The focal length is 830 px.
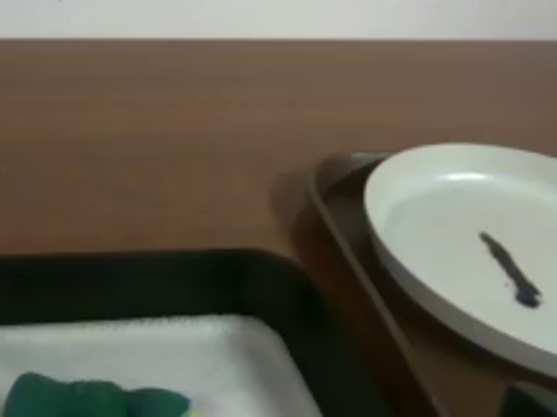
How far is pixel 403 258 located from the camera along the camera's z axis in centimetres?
45.3

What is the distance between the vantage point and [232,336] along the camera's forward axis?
1.194 ft

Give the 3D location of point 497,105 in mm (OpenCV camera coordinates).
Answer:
(155, -77, 653)

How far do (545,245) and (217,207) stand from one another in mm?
179

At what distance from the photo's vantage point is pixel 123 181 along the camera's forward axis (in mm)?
460

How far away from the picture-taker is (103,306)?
350mm

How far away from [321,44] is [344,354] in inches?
16.10

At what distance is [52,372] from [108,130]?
8.43 inches

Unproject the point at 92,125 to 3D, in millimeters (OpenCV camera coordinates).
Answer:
(-116, -51, 507)

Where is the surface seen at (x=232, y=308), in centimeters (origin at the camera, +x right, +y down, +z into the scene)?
(-2.2, 4.4, 37.2)

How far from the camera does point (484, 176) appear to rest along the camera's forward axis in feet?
1.763

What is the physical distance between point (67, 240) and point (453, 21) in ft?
1.524

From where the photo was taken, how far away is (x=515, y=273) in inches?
18.29

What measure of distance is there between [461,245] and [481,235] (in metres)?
0.020

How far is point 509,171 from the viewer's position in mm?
540

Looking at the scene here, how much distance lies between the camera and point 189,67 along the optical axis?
60.9 centimetres

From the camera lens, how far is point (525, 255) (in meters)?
0.481
